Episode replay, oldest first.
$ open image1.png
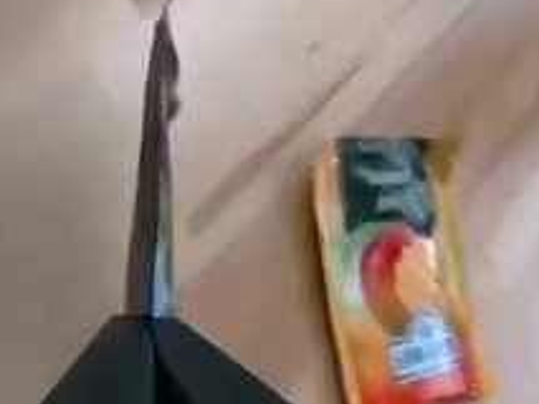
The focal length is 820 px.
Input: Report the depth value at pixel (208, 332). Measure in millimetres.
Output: approximately 180 millimetres
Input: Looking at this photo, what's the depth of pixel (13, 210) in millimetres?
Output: approximately 150 millimetres
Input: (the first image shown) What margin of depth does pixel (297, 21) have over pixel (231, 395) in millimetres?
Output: approximately 145 millimetres
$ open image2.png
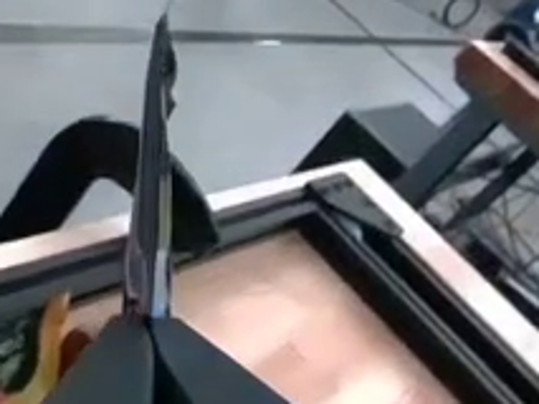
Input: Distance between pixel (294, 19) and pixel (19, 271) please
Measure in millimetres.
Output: approximately 3766 millimetres
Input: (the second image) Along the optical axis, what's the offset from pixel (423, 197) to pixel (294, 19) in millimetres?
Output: approximately 2368 millimetres
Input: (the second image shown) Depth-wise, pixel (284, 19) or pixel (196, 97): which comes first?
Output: pixel (196, 97)
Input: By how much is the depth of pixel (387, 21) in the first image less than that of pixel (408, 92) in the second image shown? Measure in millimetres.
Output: 3864 millimetres
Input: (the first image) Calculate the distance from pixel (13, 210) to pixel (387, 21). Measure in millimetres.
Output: approximately 148 millimetres
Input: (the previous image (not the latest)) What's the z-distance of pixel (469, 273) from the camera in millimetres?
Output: approximately 263 millimetres
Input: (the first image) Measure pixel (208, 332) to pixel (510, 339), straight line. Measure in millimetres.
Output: approximately 125 millimetres
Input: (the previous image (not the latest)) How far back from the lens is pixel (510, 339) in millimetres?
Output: approximately 272 millimetres
